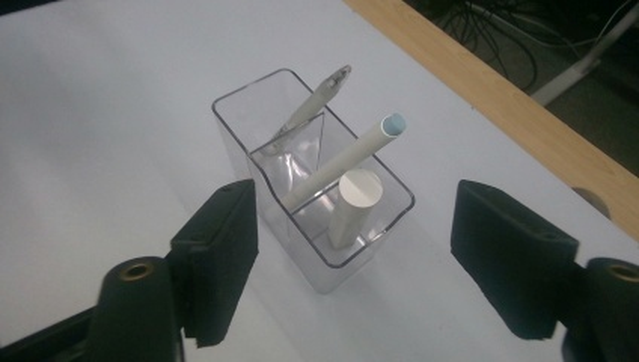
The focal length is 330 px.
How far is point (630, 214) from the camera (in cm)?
33.0
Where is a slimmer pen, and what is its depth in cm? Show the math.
Location: (329, 86)
Edges: (267, 152), (350, 67)
Apparent size = √((350 − 267)² + (152 − 67)²) = 119 px
True size ≈ 7.2 cm
Depth = focal length × true size ÷ apparent size = 330 × 7.2 ÷ 119 = 20.0 cm
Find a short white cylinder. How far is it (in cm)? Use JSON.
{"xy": [360, 187], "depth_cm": 20.0}
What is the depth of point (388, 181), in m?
0.197
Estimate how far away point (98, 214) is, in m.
0.268
